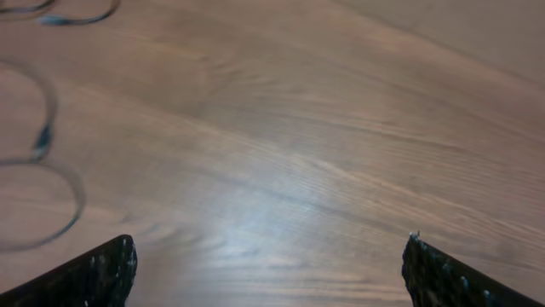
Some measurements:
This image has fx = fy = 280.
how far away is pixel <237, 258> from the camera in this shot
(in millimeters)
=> 381 mm
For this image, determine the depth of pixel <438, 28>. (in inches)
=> 23.8 in
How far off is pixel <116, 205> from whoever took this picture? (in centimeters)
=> 36.7 cm
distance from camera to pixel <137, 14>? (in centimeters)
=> 47.1 cm
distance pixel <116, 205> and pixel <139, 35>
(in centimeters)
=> 28.3 cm
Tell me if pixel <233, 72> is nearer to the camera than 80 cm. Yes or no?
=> Yes
